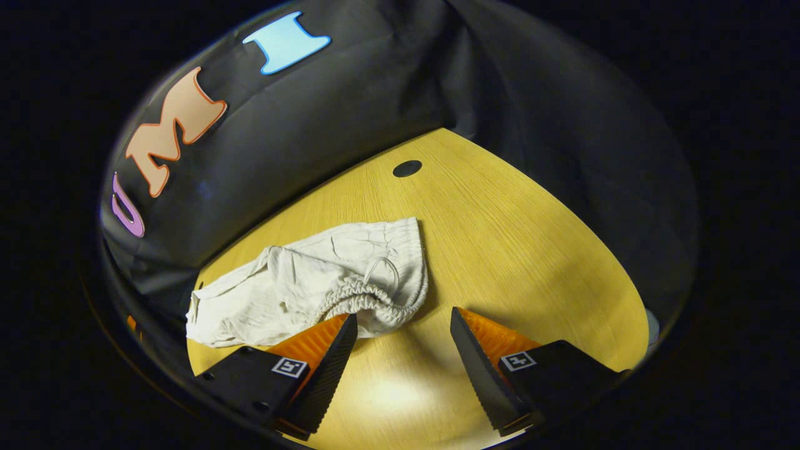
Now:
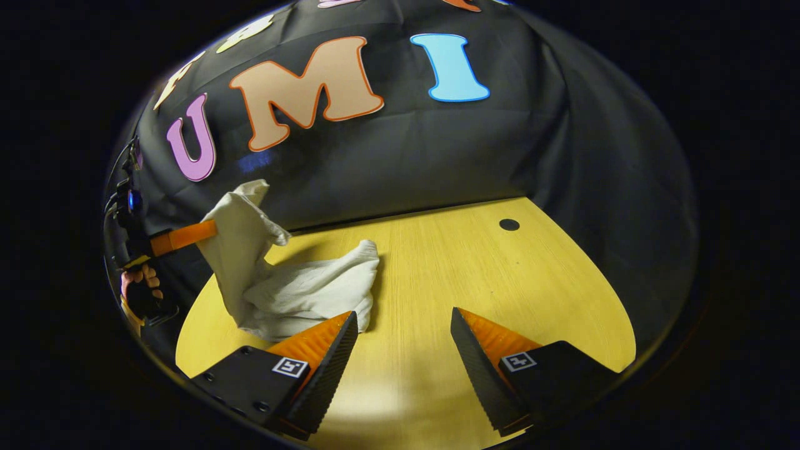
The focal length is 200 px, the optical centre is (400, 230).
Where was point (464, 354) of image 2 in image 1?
on the gripper
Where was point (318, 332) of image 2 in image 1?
on the gripper
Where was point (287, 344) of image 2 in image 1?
on the gripper
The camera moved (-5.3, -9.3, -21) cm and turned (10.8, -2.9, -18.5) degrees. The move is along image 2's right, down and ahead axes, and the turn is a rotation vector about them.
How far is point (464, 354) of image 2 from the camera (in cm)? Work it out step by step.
In image 1: it moves with the camera, so can't triangulate
Depth by eye ~ 10.2 cm
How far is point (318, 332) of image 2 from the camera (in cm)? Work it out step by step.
In image 1: it moves with the camera, so can't triangulate
Depth by eye ~ 10.6 cm
